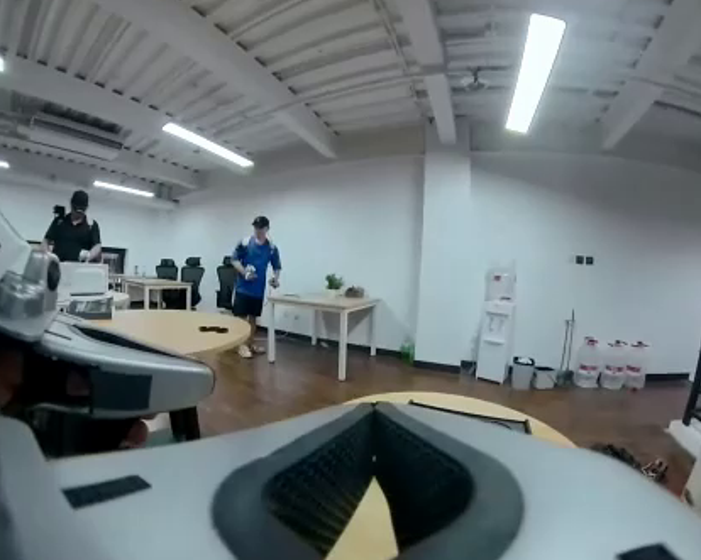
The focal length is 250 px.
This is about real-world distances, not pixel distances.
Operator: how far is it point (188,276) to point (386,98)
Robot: 14.1 feet.
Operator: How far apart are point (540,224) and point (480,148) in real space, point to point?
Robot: 3.7 feet.
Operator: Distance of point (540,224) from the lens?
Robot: 7.7 feet.
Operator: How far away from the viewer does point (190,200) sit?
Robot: 16.7 feet.
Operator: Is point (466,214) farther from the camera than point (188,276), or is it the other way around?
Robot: Point (188,276).
